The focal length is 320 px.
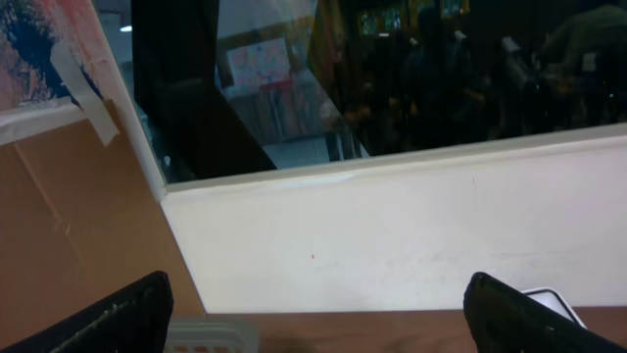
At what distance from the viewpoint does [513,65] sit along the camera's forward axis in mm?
615

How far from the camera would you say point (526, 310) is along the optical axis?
7.0 centimetres

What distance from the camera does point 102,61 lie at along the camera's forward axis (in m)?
0.671

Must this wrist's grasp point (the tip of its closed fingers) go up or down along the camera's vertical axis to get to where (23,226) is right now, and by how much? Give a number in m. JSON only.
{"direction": "down", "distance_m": 0.043}

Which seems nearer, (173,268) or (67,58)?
(67,58)

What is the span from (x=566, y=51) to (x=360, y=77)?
388 millimetres

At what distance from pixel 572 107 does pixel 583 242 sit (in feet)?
0.872

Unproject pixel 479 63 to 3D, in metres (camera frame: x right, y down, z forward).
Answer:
(0.323, -0.225, 0.625)

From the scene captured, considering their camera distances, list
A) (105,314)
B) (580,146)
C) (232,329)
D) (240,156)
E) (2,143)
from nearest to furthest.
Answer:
(105,314), (232,329), (2,143), (580,146), (240,156)

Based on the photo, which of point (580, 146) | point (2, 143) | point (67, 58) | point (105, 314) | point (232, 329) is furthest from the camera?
point (67, 58)

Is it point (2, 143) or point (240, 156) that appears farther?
point (240, 156)

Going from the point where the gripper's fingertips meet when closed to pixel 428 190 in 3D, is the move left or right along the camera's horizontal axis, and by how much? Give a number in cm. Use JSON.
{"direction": "right", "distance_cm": 22.6}

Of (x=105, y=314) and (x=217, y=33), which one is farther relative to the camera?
(x=217, y=33)

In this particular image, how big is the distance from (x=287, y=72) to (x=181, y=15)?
263 mm

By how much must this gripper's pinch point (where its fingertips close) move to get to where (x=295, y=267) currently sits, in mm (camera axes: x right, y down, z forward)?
(-50, 184, 676)

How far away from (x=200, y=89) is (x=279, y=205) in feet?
1.077

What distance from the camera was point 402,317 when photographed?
738mm

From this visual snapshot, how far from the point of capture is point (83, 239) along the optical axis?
578 millimetres

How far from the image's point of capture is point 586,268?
2.071 feet

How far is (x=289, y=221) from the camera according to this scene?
28.62 inches

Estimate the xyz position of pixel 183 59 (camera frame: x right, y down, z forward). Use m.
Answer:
(-0.303, -0.269, 0.723)

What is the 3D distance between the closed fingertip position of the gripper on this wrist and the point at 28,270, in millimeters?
601

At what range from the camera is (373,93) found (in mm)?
679

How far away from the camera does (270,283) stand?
806 millimetres

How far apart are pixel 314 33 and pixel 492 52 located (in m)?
0.352

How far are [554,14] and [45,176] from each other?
0.941 m

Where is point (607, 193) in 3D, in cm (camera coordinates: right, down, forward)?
(53.1, 3.0, 57.3)
